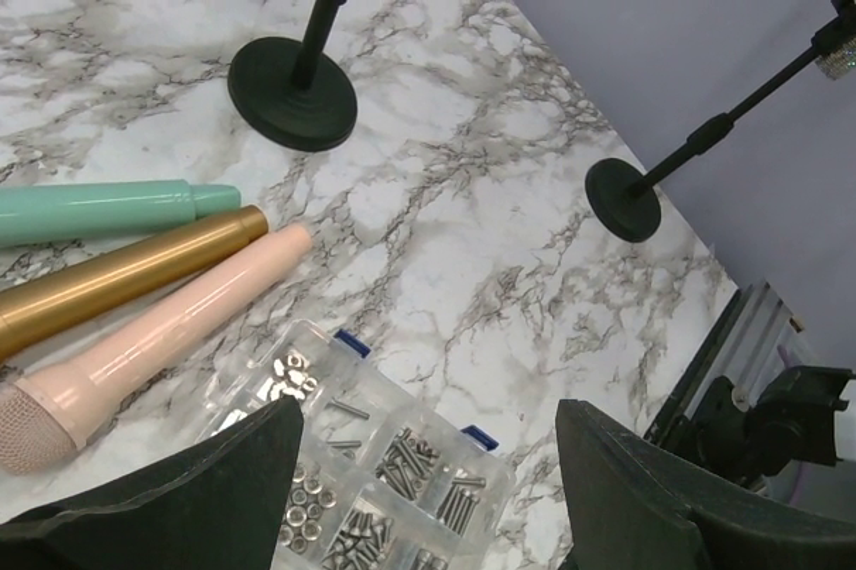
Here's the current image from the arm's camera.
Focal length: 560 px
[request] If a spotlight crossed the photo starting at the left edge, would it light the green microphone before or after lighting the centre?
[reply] before
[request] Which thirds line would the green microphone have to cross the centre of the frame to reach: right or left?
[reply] right
